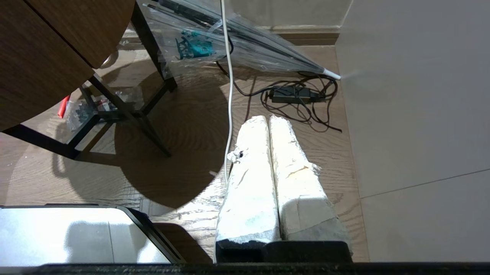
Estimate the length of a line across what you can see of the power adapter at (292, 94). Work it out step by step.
Actual span ≈ 14.9 cm
Opposite edges: (269, 94), (319, 94)
Span in pixels = 319 - 269 = 50 px
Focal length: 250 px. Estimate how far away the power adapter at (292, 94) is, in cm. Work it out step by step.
Depth = focal length × actual span / span in pixels = 250 × 14.9 / 50 = 74.5 cm
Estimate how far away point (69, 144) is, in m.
0.656
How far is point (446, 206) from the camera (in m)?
0.345
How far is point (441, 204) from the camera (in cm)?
35.3
